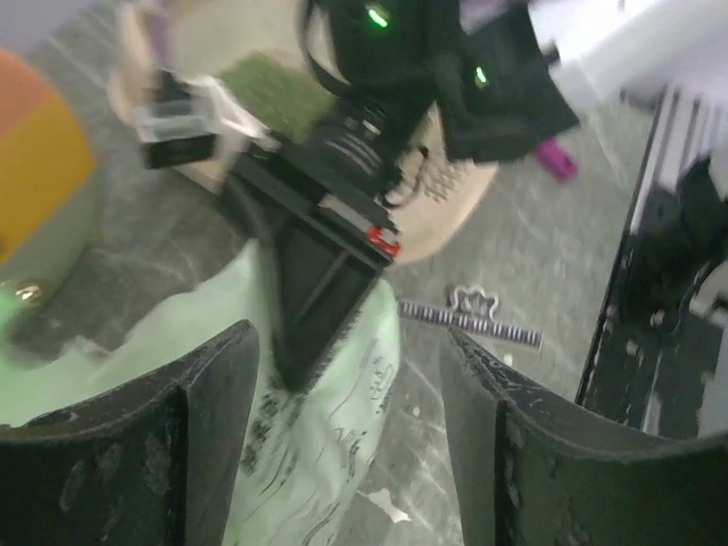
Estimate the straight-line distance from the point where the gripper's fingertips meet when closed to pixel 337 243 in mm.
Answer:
118

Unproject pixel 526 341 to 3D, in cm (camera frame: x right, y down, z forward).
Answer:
(16.2, 6.9, 48.7)

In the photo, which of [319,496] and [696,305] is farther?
[696,305]

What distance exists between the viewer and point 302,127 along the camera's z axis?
55.6cm

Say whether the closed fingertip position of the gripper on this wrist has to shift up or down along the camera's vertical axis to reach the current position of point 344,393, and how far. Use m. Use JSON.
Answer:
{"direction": "down", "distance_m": 0.051}

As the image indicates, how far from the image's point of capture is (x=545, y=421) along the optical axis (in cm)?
7.8

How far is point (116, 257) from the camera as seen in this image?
1.550 feet

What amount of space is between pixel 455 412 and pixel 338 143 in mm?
189

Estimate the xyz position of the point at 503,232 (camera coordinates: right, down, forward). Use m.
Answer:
(0.155, -0.045, 0.543)

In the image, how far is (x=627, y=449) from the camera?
6.0 cm

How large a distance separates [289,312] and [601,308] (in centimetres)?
38.6

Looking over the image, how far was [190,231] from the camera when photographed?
0.49 meters

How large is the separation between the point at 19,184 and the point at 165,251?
154mm

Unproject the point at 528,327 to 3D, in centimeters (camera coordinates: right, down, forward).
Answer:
(16.7, 5.5, 49.5)

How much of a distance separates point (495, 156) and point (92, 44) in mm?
535

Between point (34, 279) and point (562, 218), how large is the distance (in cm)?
52.6

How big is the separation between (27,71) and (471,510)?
0.36m

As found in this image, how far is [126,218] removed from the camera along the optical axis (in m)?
0.49

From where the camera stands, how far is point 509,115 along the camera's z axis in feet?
0.93

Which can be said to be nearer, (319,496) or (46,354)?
(319,496)

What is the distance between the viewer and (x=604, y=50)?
25.8 centimetres

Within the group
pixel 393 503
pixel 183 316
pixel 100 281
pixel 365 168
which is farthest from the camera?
pixel 100 281

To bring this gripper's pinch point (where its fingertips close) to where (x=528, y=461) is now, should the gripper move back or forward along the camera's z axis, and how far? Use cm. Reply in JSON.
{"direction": "back", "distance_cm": 8.1}

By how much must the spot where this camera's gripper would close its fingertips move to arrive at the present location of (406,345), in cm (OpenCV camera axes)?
(4.6, 5.1, 32.2)

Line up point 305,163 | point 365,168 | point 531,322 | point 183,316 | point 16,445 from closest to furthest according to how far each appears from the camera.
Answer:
point 16,445, point 183,316, point 305,163, point 365,168, point 531,322

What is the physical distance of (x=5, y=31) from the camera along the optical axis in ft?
1.75
